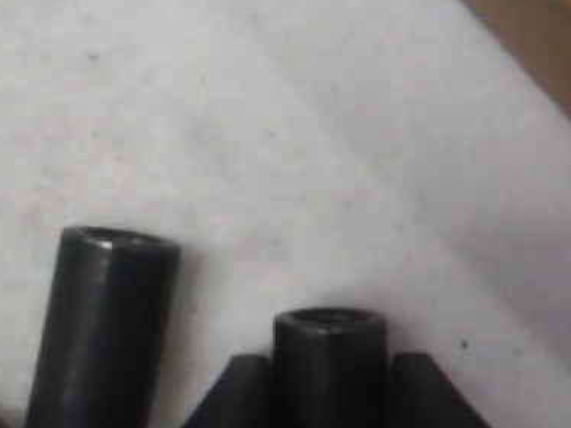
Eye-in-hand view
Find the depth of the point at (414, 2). 12.0 centimeters.
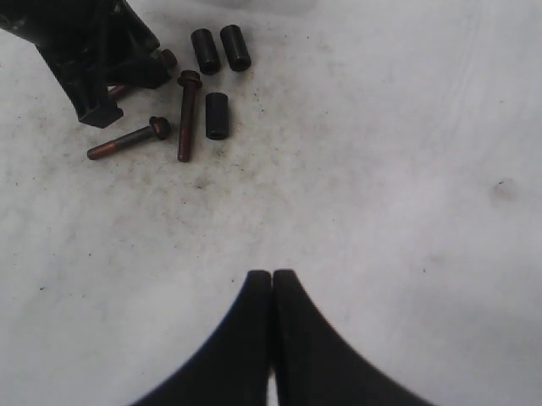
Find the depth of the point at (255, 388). 6.3 centimeters.
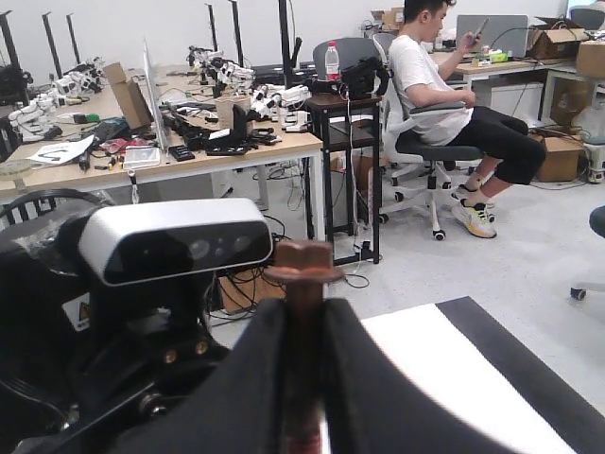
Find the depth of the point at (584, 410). 60.6 centimeters.
